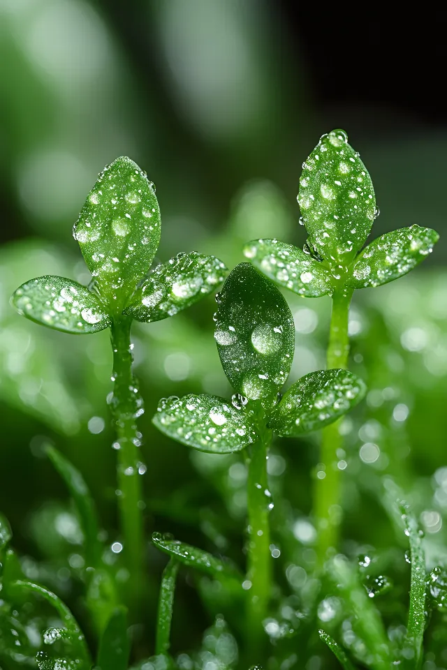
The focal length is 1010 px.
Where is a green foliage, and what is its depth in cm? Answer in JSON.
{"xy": [339, 230], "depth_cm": 7.0}
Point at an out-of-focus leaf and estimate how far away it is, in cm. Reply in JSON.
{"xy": [415, 588], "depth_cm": 6.7}
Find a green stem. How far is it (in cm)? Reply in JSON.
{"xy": [128, 455], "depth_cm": 7.4}
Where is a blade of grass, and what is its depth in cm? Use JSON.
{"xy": [165, 606], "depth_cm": 6.8}
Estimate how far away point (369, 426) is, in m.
0.093
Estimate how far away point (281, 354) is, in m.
0.069
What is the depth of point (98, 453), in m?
0.096
